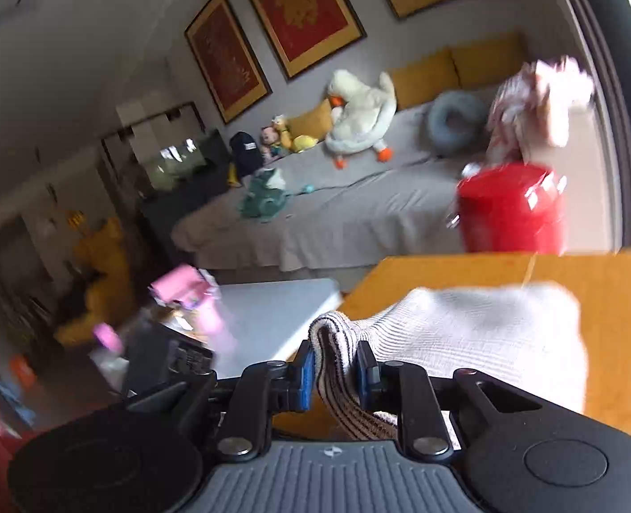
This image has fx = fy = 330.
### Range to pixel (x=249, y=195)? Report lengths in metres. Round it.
approx. 2.4m

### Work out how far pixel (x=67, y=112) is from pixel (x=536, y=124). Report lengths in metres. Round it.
approx. 4.3m

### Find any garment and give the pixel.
(x=485, y=325)

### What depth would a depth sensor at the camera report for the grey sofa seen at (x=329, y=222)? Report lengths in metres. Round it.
approx. 1.4m

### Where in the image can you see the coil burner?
I can't tell, because I don't see any coil burner.

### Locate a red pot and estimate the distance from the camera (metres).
(x=511, y=211), 0.6m

